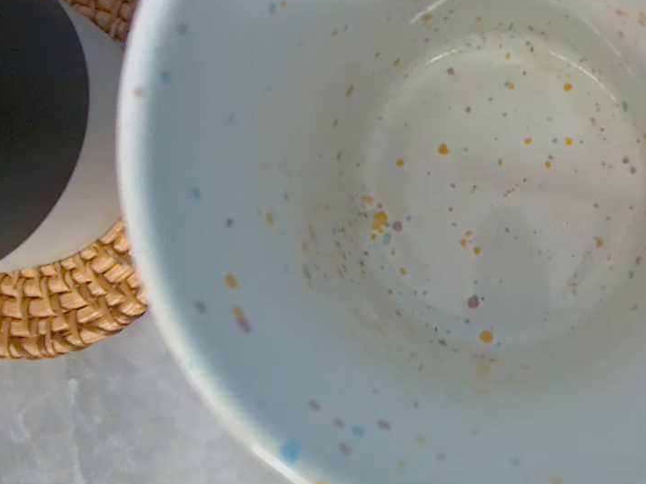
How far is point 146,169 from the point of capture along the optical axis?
0.250 feet

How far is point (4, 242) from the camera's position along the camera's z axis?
0.164m

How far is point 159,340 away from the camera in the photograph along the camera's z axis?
20.0 centimetres

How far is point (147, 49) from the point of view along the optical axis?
0.246 ft

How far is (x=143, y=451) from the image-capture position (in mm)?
200

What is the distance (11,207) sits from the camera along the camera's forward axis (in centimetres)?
15.5
